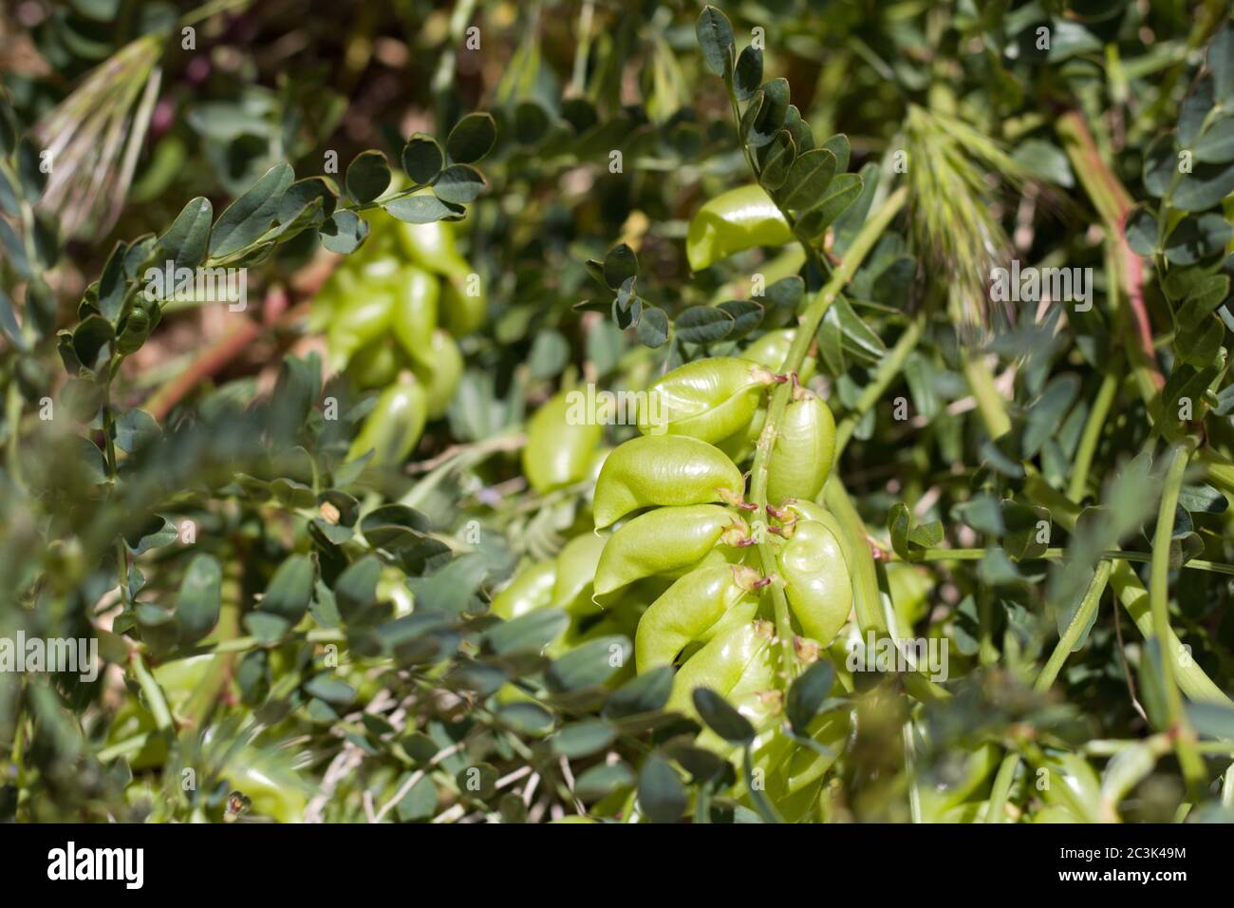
the green seed pod at (x=663, y=476) major axis length: 25 mm
the green seed pod at (x=663, y=476) grip opening: 12 mm
the pod stem at (x=788, y=390) grasp width: 3 mm
